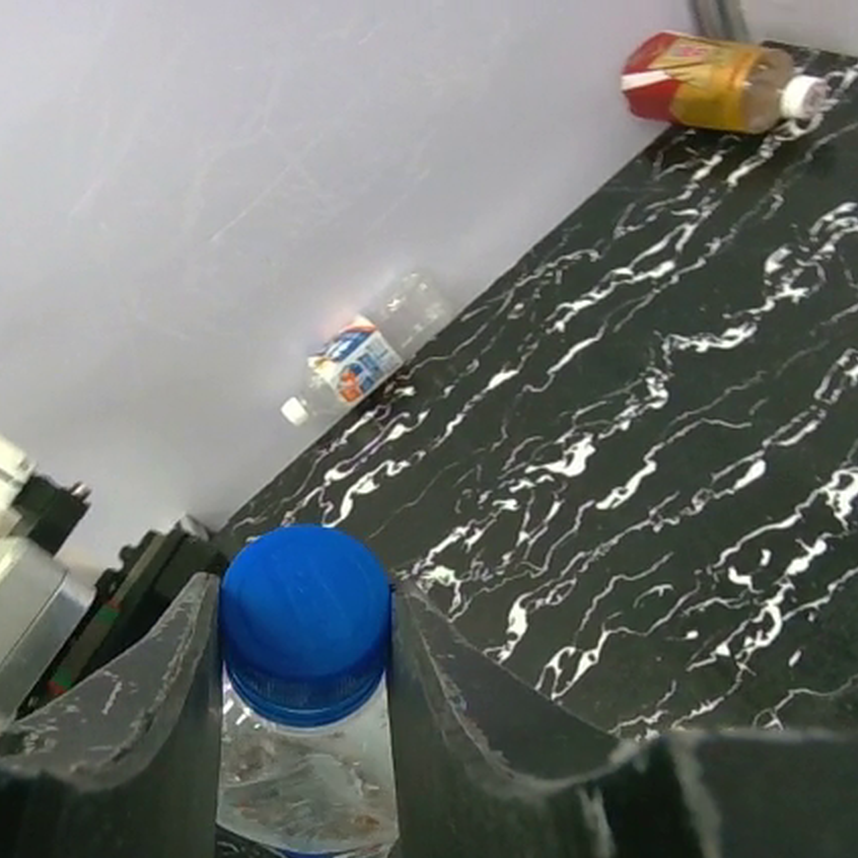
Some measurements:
Input: Measure how far the white cap @ (804, 100) and the labelled bottle @ (682, 80) are from each other. Round it. Tell me briefly.
Output: Close to 11 centimeters.
Input: What's the physical length of the labelled bottle @ (682, 80)? Round it. Tell me briefly.
Output: I'd put the labelled bottle @ (682, 80) at 18 centimeters.
Input: which of the blue cap @ (303, 593) and the labelled bottle @ (682, 80) does the camera see from farther away
Tell me briefly.
Output: I think the labelled bottle.
Input: From this vantage point, how far off is the white cap @ (804, 100)? Round it. Tell me briefly.
Output: Maybe 63 centimeters.
